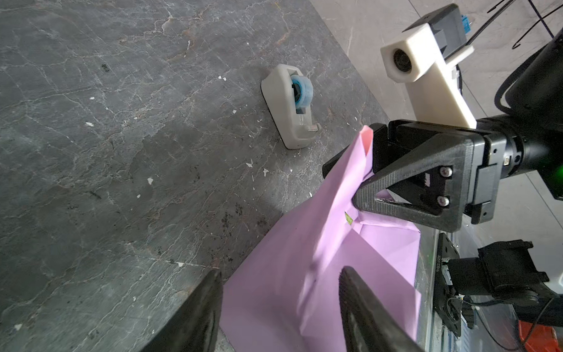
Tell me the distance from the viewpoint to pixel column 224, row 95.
approx. 0.288 metres
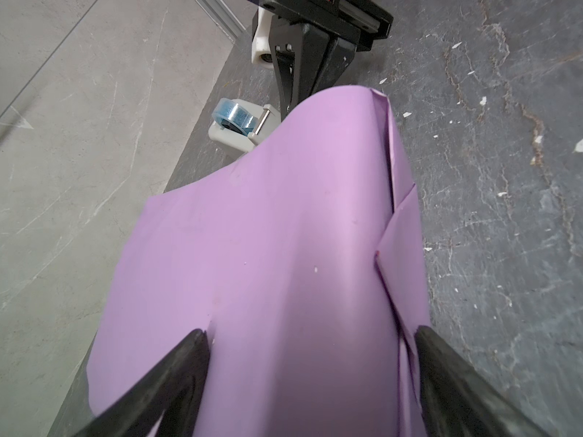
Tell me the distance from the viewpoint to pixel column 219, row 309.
approx. 0.104 metres
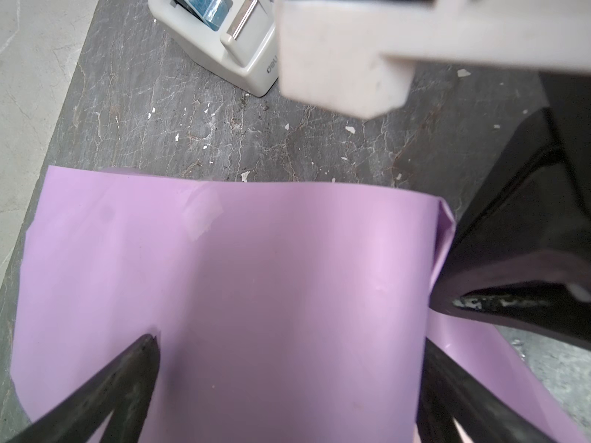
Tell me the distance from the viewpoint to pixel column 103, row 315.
approx. 0.110 metres
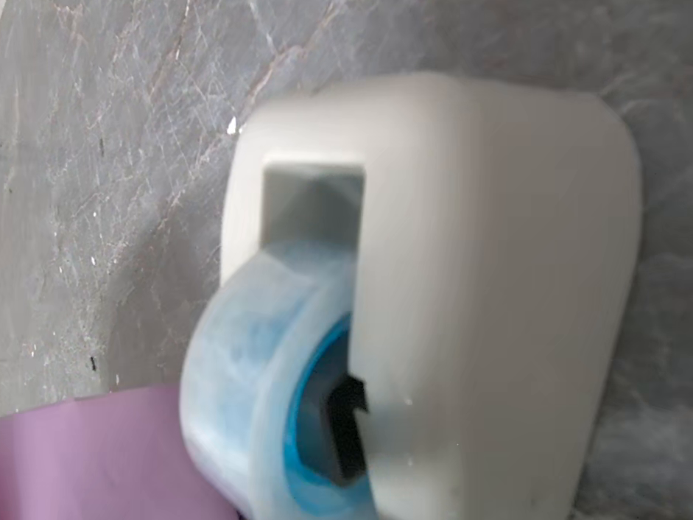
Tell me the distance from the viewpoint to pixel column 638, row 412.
approx. 0.091 metres
